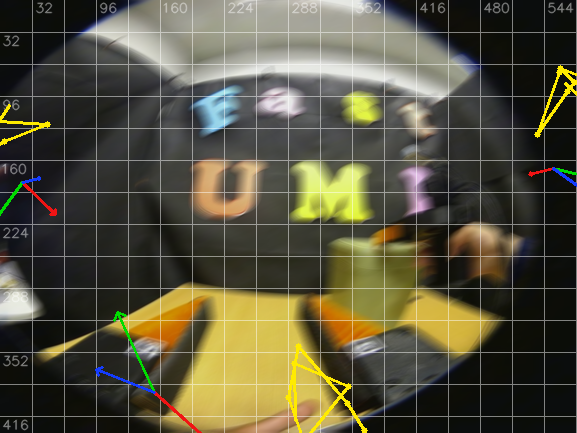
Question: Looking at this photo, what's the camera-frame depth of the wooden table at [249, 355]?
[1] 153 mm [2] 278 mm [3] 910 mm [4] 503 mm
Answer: 2

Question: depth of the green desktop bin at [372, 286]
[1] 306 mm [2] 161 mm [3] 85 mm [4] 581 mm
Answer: 1

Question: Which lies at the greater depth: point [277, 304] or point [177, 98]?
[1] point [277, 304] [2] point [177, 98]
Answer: 2

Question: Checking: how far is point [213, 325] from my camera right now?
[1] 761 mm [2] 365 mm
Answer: 2

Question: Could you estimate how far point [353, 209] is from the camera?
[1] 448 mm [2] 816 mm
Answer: 2

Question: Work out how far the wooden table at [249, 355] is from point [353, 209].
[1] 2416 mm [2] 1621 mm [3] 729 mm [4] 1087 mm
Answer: 3

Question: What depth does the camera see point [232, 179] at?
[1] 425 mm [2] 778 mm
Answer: 2

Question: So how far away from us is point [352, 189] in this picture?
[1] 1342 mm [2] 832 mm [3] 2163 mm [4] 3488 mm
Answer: 2

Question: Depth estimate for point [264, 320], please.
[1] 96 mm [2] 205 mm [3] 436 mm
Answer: 3

